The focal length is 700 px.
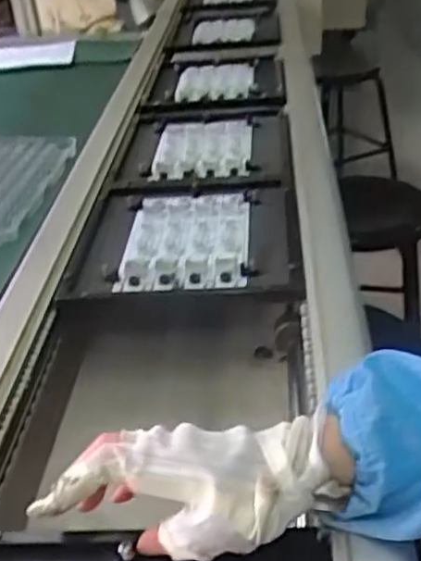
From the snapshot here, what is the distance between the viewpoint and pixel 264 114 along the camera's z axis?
1075mm

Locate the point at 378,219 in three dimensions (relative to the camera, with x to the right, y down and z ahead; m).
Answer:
(0.340, -0.120, 1.423)

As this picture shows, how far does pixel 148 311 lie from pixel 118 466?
299mm

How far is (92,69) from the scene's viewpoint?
1464 mm

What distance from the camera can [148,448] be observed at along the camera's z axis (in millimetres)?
389

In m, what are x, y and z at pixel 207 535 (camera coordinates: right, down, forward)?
(-0.002, 0.141, 0.373)

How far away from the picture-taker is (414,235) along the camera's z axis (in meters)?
1.361

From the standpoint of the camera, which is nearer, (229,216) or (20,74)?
(229,216)

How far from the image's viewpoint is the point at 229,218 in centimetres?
79.0

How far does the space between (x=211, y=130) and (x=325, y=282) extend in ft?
1.530

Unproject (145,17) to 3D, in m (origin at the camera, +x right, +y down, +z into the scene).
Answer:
(-0.178, -0.724, 2.047)

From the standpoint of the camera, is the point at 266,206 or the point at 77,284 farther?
the point at 266,206

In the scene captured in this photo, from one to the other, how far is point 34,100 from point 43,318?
1.026 meters

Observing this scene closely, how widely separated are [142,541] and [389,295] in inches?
54.20

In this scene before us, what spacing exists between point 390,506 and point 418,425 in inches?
2.03

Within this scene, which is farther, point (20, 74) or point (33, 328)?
point (20, 74)

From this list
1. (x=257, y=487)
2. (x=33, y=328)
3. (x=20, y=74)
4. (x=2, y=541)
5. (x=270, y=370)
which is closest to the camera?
(x=257, y=487)

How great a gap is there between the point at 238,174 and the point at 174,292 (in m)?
0.275

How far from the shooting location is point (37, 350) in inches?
24.18

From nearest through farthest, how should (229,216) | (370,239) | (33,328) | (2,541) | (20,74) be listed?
(2,541)
(33,328)
(229,216)
(370,239)
(20,74)

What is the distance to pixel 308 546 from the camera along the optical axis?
40.0 cm

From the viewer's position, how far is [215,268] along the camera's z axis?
2.245 ft

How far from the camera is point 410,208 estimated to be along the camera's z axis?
1448 mm
